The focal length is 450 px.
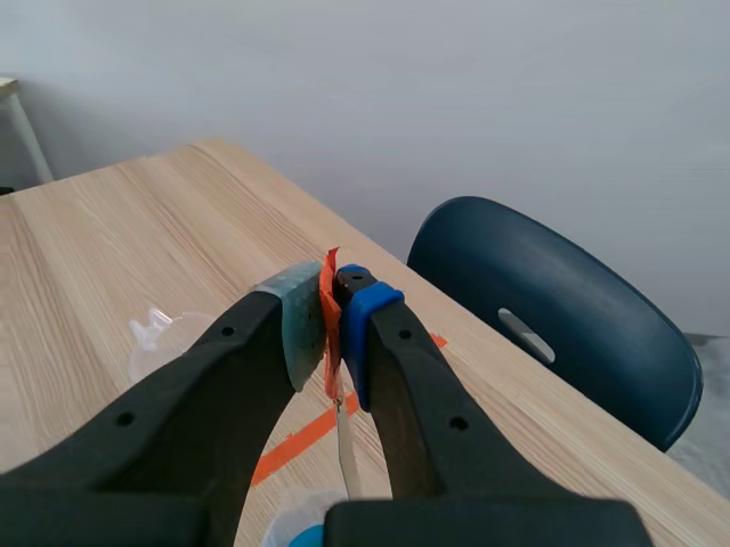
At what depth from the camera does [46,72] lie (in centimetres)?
107.8

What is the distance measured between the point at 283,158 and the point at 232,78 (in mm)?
227

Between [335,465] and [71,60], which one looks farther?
[71,60]

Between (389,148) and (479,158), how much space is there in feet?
0.74

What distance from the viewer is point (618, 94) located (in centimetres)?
97.3

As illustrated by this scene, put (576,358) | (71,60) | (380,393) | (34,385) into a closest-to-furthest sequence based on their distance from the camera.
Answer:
(380,393) → (34,385) → (576,358) → (71,60)

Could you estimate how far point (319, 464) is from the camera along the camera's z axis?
436 mm

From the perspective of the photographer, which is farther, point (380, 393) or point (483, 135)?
point (483, 135)

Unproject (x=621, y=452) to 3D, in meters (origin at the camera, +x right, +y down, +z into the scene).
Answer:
(0.261, 0.191, 0.464)

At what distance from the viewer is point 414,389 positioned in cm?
7.3

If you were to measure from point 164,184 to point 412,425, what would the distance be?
2.727ft

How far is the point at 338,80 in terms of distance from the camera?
1024 mm

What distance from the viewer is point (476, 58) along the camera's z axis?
95.8cm

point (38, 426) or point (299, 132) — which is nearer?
point (38, 426)

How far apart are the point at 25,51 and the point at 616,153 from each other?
1432mm

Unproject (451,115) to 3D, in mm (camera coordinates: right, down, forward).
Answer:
(185, -366, 1047)

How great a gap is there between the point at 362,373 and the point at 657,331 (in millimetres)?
525

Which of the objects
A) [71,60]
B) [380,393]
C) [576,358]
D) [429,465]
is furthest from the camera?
[71,60]

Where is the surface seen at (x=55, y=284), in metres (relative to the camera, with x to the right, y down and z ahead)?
(-0.427, 0.018, 0.593)

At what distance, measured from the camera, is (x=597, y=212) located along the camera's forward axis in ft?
3.89

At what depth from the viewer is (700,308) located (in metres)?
1.39

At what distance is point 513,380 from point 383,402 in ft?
1.55

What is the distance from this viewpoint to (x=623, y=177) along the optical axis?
1.11m
